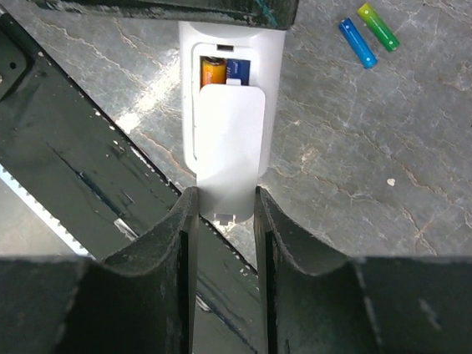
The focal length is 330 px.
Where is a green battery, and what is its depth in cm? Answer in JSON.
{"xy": [367, 13], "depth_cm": 25.3}
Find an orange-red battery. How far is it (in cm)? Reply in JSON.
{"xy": [213, 66], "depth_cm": 13.3}
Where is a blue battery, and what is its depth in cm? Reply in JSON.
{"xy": [237, 69], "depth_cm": 13.2}
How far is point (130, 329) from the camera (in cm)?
5.0
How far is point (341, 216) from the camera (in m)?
0.298
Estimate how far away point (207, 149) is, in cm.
13.9
